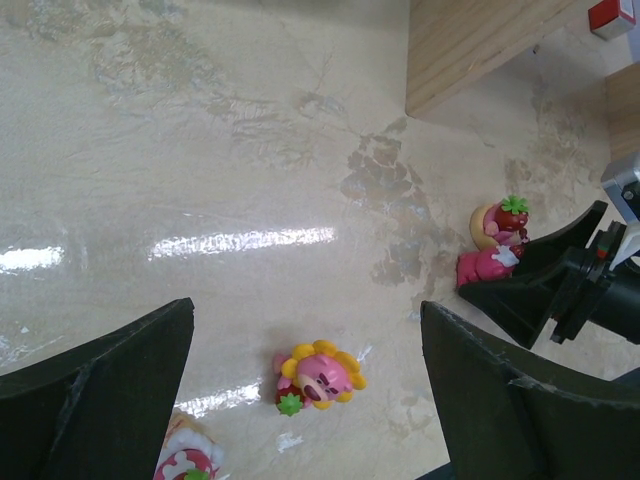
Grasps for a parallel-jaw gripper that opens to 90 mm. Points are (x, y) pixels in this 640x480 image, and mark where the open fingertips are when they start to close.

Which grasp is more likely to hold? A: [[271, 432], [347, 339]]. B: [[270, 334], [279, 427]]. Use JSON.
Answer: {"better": "A", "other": "slips"}

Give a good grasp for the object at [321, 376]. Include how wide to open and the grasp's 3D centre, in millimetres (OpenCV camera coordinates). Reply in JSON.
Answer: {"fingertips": [[291, 432], [326, 327]], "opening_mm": 77, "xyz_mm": [-12, 99, 285]}

